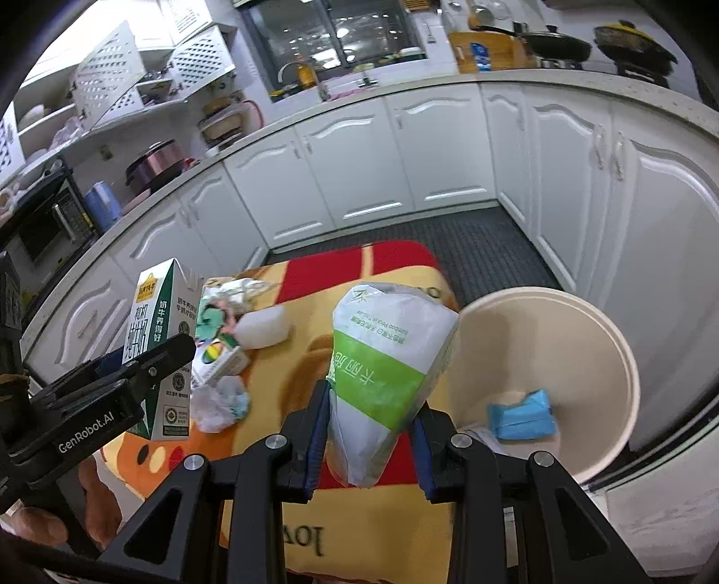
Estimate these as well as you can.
Report the depth value at point (x=174, y=454). 23.6 cm
need distance point (x=280, y=321) to point (x=283, y=149) 127.5 cm
Let me check the distance from point (x=201, y=515) to point (x=598, y=344). 42.3 cm
Is the gap between the camera and point (x=512, y=124) smaller than 32 cm? Write 1 for yes and 0 for no. 0
